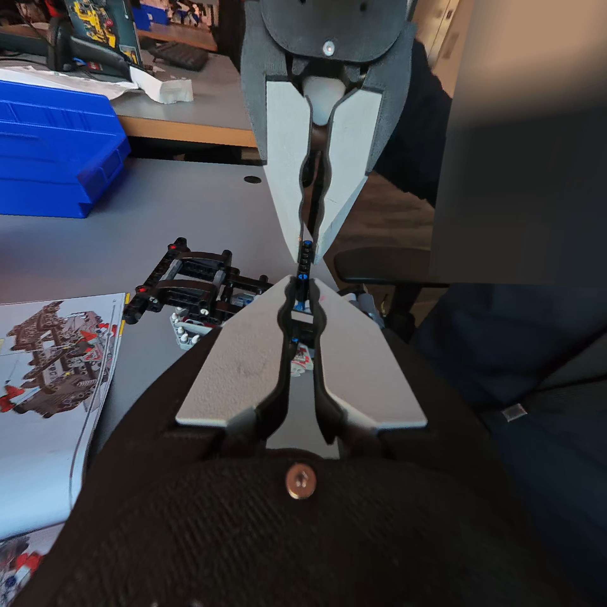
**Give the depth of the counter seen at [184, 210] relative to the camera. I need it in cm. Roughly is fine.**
40 cm

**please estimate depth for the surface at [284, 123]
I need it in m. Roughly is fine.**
0.14 m

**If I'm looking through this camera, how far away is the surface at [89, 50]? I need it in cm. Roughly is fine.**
57 cm

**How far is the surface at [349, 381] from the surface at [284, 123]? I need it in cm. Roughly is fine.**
14 cm

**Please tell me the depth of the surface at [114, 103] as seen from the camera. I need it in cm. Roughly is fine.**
49 cm

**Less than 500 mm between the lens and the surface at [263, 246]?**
yep

